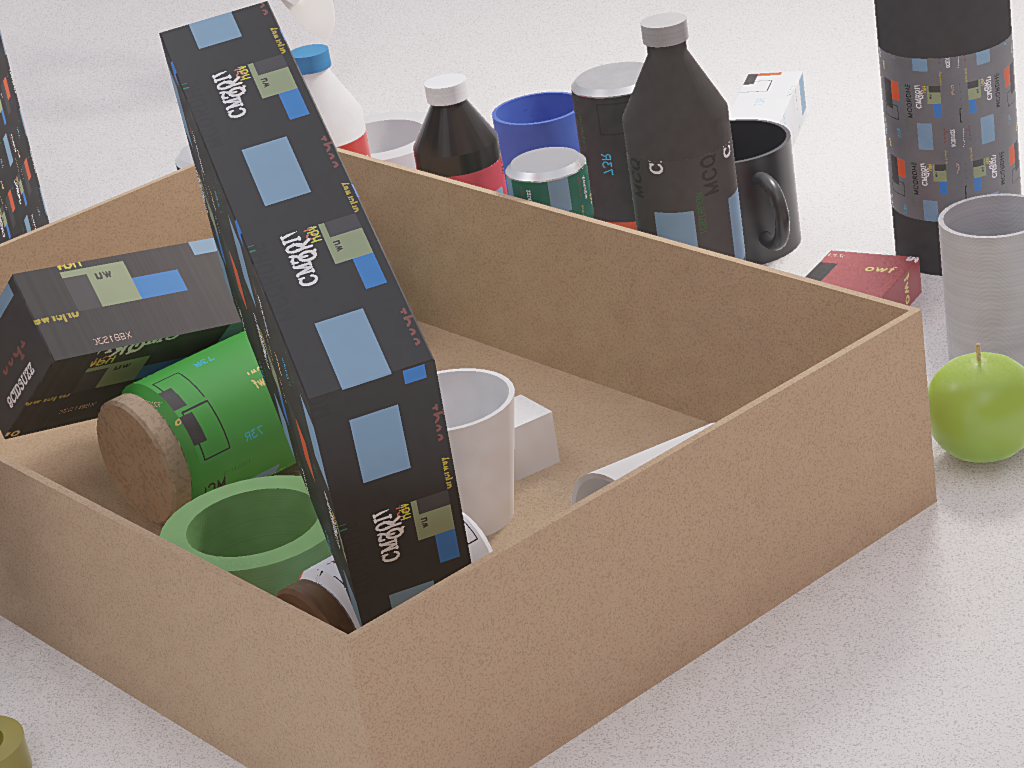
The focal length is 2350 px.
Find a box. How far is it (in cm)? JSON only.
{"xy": [320, 311], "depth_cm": 108.0}
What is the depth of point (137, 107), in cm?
219.1
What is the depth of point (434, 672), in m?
1.094
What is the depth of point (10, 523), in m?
1.299
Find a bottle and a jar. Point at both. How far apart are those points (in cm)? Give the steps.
Bottle: at (681, 146), depth ≈ 151.1 cm
Jar: at (192, 430), depth ≈ 138.8 cm
Difference across the image ≈ 34.8 cm
Depth difference = 151.1 - 138.8 = 12.3 cm
Straight-line distance = √(difference across the image² + depth difference²) = √(34.8² + 12.3²) = 36.9 cm
